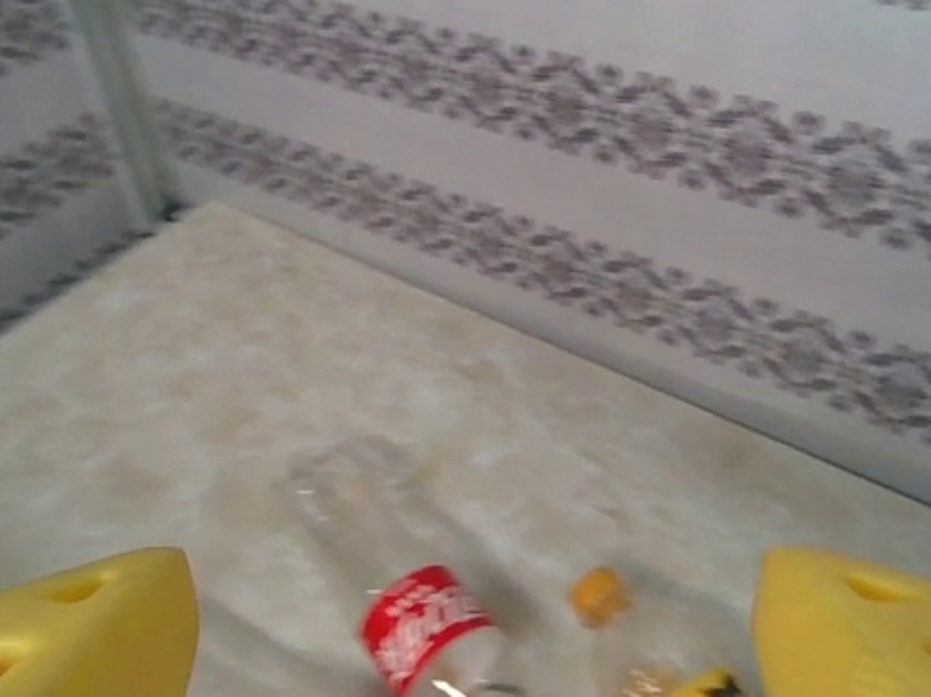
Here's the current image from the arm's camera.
Is the x-value of the red-labelled bottle at 425,629 larger than that of the loose orange cap at 595,595 in the image? Answer: No.
So that the arms' paths don't cross, which object should the left-hand arm in the image handle, the loose orange cap at 595,595 or the red-labelled bottle at 425,629? Answer: The red-labelled bottle.
